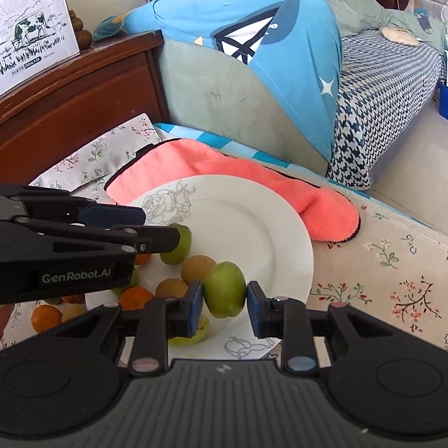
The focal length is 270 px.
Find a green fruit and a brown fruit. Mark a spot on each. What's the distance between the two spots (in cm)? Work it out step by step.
Green fruit: pixel (223, 284), depth ≈ 13.5 cm
Brown fruit: pixel (195, 267), depth ≈ 20.0 cm
Gap in the image plane ≈ 2.1 cm
Depth gap = 20.0 - 13.5 = 6.5 cm
Total distance = √(gap in the image plane² + depth gap²) = √(2.1² + 6.5²) = 6.8 cm
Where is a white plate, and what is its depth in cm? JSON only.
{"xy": [239, 221], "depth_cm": 25.1}
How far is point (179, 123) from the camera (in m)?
0.48
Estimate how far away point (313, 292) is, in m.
0.21
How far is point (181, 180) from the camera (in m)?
0.29
